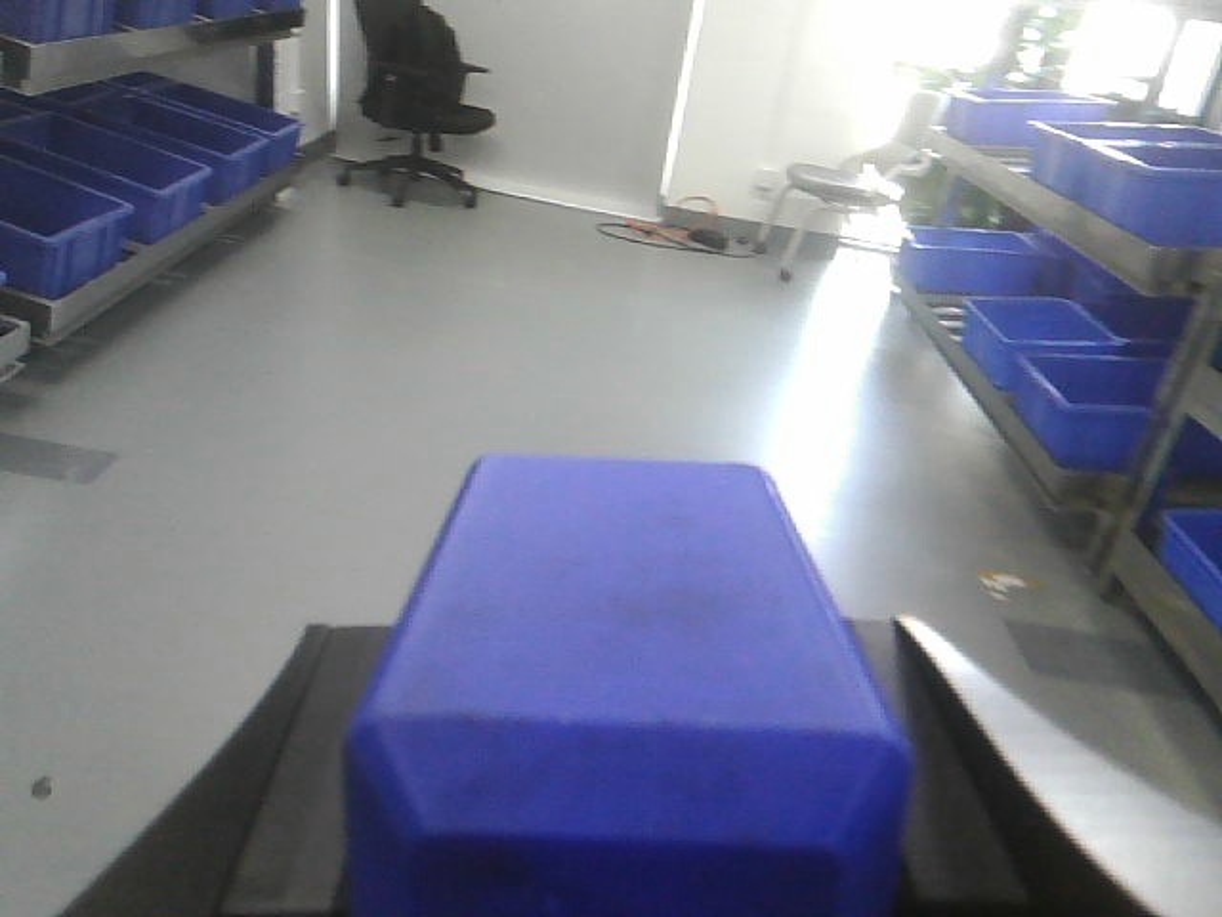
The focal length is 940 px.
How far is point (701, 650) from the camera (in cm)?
7.9
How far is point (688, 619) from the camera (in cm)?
8.4
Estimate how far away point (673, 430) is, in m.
2.539
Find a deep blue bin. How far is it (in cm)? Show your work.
Pixel: (621, 715)
Endpoints: (367, 686), (875, 686)
Size in pixels = 875 - 367 = 508 px
Physical size ~ 4.0 cm
Distance from the camera = focal length * physical size / size in pixels = 940 * 4.0 / 508 = 7.4 cm
